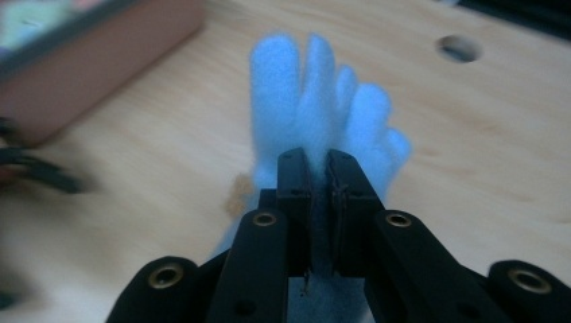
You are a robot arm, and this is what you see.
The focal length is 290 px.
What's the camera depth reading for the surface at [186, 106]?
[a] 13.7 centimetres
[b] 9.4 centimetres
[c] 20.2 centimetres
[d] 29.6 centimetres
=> d
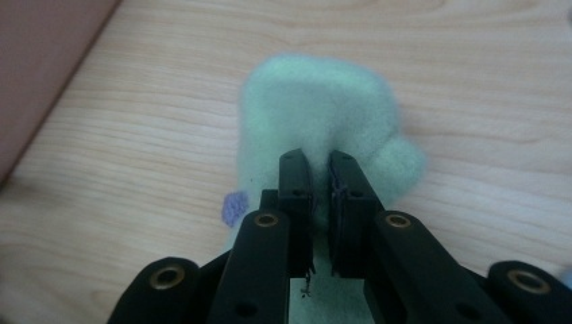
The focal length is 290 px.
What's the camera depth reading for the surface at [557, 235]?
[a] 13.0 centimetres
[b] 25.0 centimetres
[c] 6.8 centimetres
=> a
